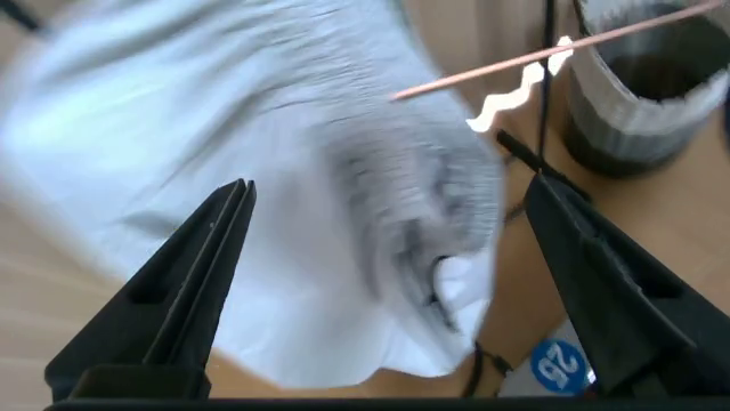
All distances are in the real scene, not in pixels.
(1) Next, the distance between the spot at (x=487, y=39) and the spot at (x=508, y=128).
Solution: Approximately 36.6 centimetres.
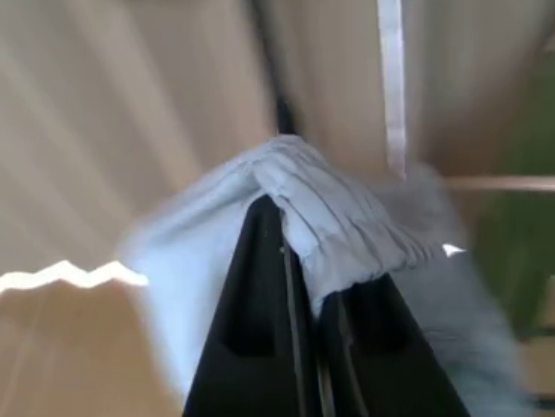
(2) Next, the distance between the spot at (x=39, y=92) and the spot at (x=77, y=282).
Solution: Approximately 76.3 centimetres.
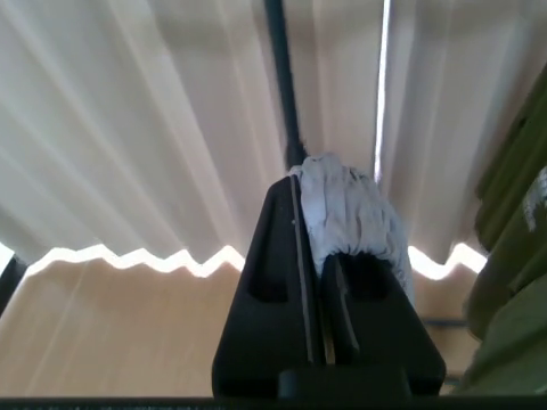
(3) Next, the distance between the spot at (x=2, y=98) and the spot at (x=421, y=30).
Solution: Approximately 77.2 centimetres.
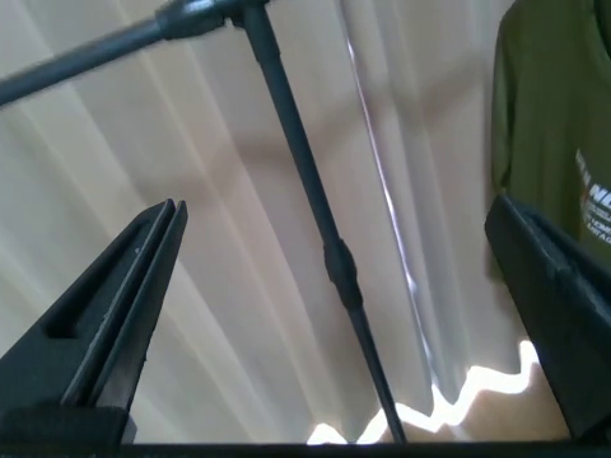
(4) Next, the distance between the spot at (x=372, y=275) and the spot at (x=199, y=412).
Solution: Approximately 48.2 centimetres.
